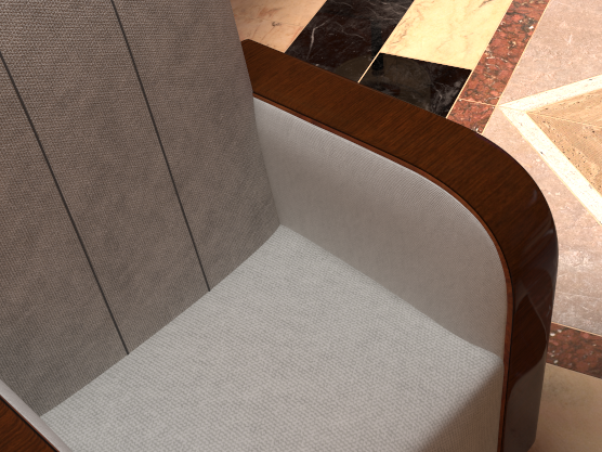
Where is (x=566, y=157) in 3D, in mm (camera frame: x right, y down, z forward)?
(571, -147, 2050)

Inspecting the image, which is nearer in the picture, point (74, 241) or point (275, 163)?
point (74, 241)

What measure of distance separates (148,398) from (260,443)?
0.53 ft

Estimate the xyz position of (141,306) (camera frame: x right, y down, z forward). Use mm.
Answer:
(-211, 105, 1274)

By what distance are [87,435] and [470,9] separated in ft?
5.56

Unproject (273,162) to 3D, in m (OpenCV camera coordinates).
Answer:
(-0.04, -0.09, 1.37)

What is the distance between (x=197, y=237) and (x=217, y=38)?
0.89 feet

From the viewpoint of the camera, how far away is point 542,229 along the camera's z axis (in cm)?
118

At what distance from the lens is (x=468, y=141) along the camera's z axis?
1.19m

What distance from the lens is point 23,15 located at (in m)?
1.02

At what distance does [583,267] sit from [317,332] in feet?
2.48

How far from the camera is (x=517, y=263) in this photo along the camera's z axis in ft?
3.80

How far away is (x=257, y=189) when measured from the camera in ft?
4.52

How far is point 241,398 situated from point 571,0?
5.60ft

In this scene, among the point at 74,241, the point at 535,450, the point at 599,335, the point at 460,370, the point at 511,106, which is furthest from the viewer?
the point at 511,106

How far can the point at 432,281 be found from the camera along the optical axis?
4.10ft

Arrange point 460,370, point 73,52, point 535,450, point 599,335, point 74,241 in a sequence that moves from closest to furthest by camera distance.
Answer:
point 73,52 < point 74,241 < point 460,370 < point 535,450 < point 599,335

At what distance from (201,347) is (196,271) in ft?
0.37

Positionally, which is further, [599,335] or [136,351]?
[599,335]

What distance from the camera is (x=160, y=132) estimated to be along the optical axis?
47.1 inches

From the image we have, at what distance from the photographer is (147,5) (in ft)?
3.68

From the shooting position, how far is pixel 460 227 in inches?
45.4
